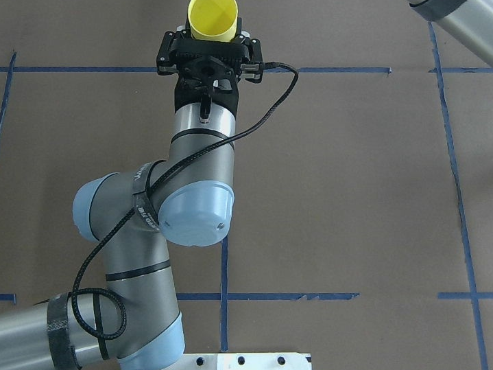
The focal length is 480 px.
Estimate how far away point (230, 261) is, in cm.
77.7
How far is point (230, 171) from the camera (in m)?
0.528
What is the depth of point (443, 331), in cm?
73.9
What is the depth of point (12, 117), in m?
0.860
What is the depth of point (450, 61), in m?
0.902
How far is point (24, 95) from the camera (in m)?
0.875
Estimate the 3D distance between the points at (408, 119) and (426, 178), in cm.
11.2
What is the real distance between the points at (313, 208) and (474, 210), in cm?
27.2
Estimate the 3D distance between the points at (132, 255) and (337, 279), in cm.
37.7
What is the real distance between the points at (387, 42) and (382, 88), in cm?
9.9
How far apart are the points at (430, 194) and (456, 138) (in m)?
0.118
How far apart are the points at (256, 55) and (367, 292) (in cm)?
41.7
